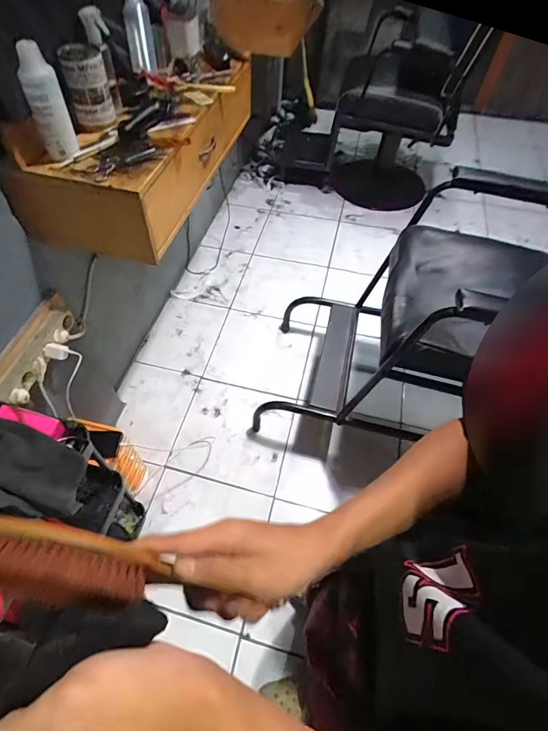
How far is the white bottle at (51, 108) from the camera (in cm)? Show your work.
Opposite edges: (23, 39), (68, 162)
Actual size ≈ 24.8 cm
Size in the image = sqrt((68 - 23)^2 + (162 - 39)^2) = 131 px
Focal length ≈ 390 px
Distance from the camera = focal length * actual size / size in the image = 390 * 24.8 / 131 = 73.8 cm
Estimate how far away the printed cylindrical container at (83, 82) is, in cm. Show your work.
Opposite edges: (76, 43), (98, 130)
Actual size ≈ 18.9 cm
Size in the image = sqrt((98 - 76)^2 + (130 - 43)^2) = 90 px
Distance from the camera = focal length * actual size / size in the image = 390 * 18.9 / 90 = 81.9 cm
